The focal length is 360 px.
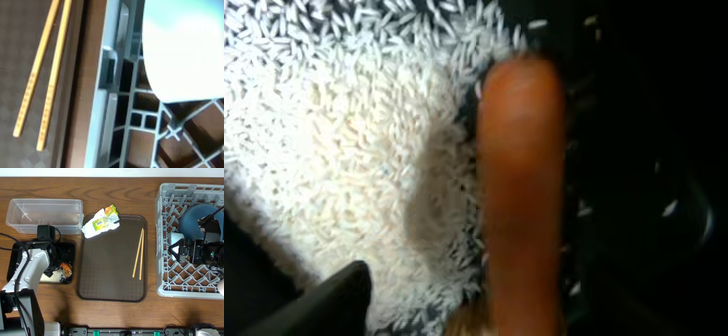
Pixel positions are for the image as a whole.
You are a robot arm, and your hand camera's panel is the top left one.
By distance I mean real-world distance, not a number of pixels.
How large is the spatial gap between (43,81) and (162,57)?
18.1 centimetres

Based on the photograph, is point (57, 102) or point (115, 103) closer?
point (115, 103)

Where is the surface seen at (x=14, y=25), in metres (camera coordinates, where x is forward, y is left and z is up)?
(0.386, 0.109, 0.066)

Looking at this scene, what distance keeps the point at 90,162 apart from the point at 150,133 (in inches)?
4.00

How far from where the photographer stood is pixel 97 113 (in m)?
0.265

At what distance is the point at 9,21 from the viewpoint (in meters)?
0.388

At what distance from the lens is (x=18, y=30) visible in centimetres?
38.5

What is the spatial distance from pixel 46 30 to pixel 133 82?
110 millimetres

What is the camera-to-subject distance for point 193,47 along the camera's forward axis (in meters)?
0.223

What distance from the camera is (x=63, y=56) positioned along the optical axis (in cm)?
37.2

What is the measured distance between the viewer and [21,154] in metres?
0.380

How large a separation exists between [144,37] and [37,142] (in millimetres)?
200

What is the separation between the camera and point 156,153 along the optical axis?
0.342 meters

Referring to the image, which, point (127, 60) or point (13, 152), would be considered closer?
point (127, 60)

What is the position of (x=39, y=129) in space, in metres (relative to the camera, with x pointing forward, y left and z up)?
(0.376, 0.078, -0.049)

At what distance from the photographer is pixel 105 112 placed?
0.876ft

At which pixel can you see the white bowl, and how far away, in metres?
(203, 17), 0.218 metres

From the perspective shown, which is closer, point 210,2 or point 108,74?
point 210,2
